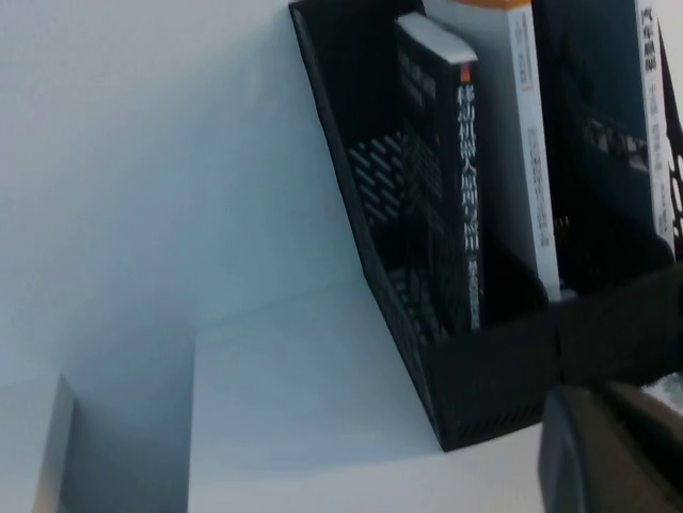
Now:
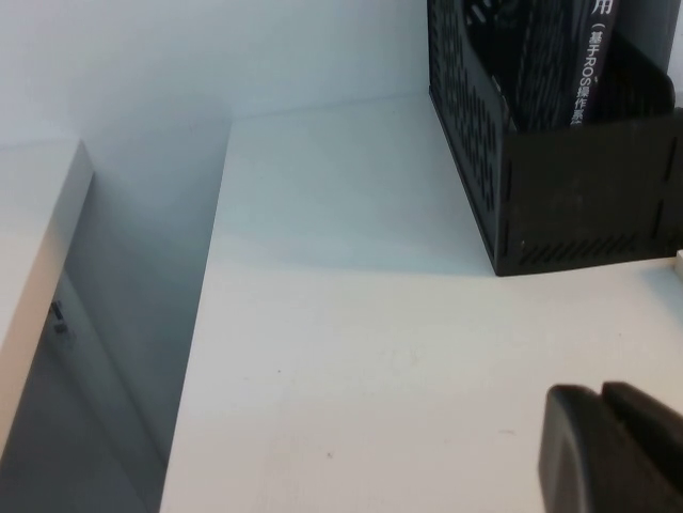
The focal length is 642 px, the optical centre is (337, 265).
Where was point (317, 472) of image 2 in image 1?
out of view
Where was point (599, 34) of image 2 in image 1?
[474, 262]
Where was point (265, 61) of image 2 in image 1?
[219, 278]
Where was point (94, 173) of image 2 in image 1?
[75, 399]
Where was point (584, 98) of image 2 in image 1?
[476, 306]
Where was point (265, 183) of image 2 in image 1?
[235, 390]
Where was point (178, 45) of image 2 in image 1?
[142, 280]
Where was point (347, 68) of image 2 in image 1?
[290, 271]
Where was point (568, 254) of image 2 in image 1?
[498, 425]
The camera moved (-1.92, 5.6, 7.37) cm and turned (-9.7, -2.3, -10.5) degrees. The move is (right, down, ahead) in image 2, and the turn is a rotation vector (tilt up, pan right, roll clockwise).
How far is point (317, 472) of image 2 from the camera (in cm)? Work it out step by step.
Same point in image 1: out of view, so can't triangulate
Depth by eye ≈ 27.6 cm
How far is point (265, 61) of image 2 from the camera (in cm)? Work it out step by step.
Same point in image 1: (219, 278)
Lens distortion: small
Without the rotation = (219, 278) rotated by (9.7, 2.3, 10.5) degrees = (254, 150)
Parallax in y = 150 - 61 = 89 px
Pixels from centre = 150 - 265 = -115 px
Depth = (focal length × move down - pixels from centre × move ahead) / parallax = (642 × 5.6 - (-115) × 7.37) / 89 = (3595.2 - (-847.55)) / 89 = 4442.75 / 89 = 49.9 cm
